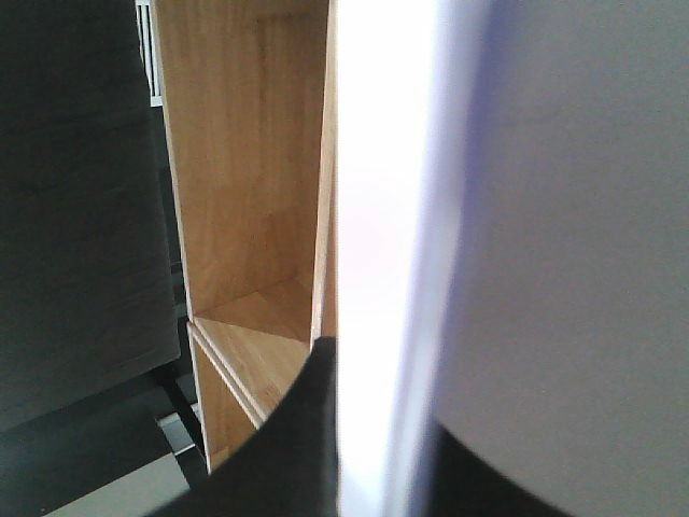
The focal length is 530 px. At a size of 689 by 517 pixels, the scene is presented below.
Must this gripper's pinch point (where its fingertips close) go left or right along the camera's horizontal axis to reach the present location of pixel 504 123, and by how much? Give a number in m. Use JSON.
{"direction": "right", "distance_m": 0.066}

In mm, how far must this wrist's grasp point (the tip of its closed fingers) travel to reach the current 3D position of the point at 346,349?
17

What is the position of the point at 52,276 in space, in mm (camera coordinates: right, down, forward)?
(-624, 76, 1146)

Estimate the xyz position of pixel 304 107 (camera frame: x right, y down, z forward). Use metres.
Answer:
(-0.049, -0.164, 0.652)

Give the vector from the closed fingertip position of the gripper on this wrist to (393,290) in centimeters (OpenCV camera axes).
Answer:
(0.6, -2.3, -5.0)

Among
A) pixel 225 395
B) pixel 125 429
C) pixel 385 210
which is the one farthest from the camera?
pixel 125 429

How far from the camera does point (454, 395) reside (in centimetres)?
29.0

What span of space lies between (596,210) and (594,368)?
0.077m

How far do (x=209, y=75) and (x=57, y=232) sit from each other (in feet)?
2.387

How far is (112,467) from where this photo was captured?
1.556 m

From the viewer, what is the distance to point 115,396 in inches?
62.95

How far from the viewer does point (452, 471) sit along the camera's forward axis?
6.8 cm

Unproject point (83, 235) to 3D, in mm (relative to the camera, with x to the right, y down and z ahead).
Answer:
(-556, -12, 1141)

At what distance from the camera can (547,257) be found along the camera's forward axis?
0.248 m

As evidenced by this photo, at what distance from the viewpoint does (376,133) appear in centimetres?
6.8

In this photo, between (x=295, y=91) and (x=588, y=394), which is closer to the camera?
(x=588, y=394)

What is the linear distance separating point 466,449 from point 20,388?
4.636ft

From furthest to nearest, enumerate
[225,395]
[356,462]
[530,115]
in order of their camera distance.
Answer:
[225,395]
[530,115]
[356,462]

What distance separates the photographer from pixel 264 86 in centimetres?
60.1

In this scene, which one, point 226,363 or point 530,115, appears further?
point 226,363

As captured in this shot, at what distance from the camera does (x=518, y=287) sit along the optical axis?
0.261 m

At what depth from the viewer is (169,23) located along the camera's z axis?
51.8 cm

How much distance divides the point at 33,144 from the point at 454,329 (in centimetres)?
100.4

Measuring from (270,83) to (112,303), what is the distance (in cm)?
84.8

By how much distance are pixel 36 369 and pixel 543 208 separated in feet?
4.275

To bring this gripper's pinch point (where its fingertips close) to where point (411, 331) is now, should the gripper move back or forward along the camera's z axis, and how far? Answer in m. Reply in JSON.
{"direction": "back", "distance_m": 0.049}
